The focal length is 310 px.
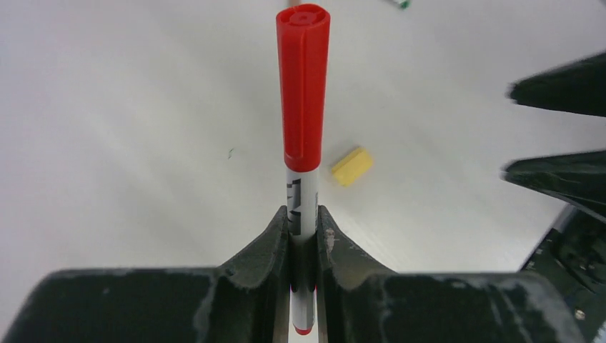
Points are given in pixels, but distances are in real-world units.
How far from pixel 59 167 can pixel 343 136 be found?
261 mm

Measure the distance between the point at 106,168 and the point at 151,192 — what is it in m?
0.044

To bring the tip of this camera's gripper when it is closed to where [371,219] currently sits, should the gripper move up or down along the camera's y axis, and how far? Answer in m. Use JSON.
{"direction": "down", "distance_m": 0.029}

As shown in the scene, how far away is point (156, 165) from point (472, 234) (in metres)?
0.331

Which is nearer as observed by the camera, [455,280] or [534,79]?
[455,280]

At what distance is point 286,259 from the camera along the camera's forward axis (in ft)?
0.320

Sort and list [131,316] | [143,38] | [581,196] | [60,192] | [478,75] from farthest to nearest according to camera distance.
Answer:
[478,75] → [143,38] → [60,192] → [581,196] → [131,316]

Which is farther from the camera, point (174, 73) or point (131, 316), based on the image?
point (174, 73)

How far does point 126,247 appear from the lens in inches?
10.57

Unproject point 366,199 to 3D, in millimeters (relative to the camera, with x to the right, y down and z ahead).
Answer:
(60, 27, 316)

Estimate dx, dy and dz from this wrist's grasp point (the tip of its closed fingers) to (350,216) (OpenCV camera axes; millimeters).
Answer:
(45, 25, 162)

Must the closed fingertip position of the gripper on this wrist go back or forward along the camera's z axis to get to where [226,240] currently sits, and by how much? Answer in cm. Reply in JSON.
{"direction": "forward", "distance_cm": 13.6}

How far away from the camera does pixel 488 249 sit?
336 mm

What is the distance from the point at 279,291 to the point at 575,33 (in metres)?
0.521

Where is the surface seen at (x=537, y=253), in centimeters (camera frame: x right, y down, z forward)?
(26.0, 9.2, 34.6)

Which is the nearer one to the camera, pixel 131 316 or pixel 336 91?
pixel 131 316

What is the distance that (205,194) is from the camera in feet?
0.941

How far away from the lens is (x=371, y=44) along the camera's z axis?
13.32 inches

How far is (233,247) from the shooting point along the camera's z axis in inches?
11.25

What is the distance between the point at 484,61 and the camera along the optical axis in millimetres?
364

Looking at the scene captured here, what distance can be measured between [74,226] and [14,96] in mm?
126

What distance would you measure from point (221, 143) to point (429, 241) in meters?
0.235

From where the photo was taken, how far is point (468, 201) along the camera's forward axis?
33.8cm

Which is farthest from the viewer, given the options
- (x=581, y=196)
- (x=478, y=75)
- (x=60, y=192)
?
(x=478, y=75)

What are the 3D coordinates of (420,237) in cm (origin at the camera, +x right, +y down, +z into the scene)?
(11.8, 6.8, 32.3)

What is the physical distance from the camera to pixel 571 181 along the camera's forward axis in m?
0.128

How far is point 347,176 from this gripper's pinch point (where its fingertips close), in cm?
15.6
